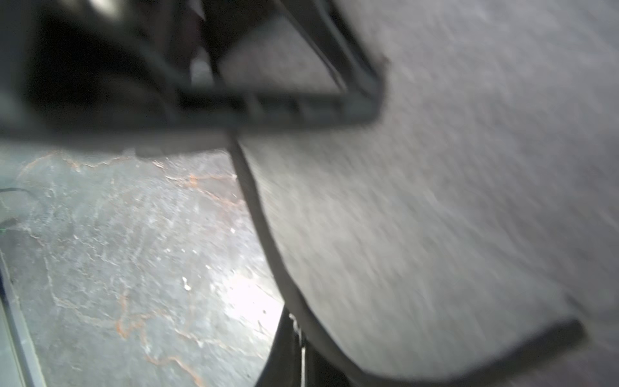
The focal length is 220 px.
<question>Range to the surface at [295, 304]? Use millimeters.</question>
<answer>84</answer>
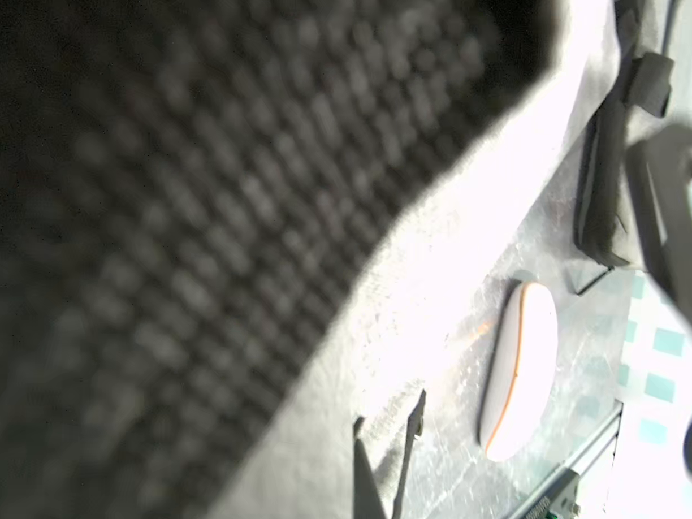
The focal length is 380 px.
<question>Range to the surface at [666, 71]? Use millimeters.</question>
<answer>309</answer>
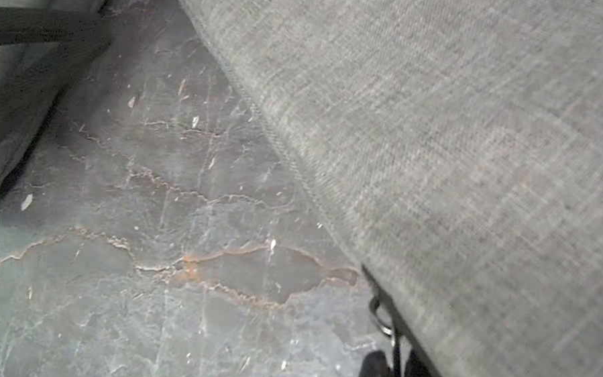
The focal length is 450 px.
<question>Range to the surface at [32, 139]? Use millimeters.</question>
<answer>276</answer>
